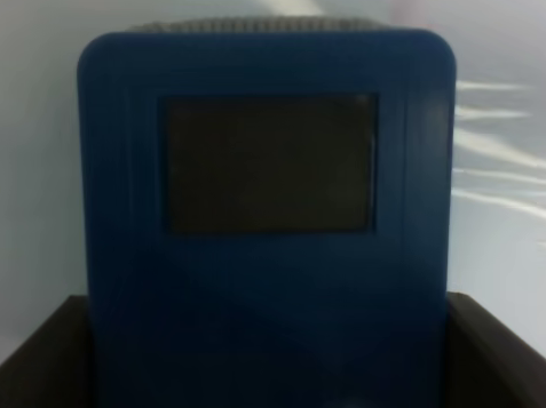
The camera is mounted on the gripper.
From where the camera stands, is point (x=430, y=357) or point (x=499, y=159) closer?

Point (x=430, y=357) is closest.

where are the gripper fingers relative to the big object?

They are on either side of the blue object, near the bottom of the view.

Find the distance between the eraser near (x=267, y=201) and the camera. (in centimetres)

Roughly 10.6 cm from the viewpoint.

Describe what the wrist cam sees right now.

A dark blue, rounded-corner object fills most of the view, with a dark rectangular panel in its upper half and a strip of grey ribbed material showing along its top edge. Dark gripper fingers are at the lower left and right. Behind it is a pale, glossy surface with streaks of reflected light.

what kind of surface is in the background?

A pale, shiny surface with bright reflections

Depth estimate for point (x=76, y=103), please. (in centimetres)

I'd say 12.7 cm.

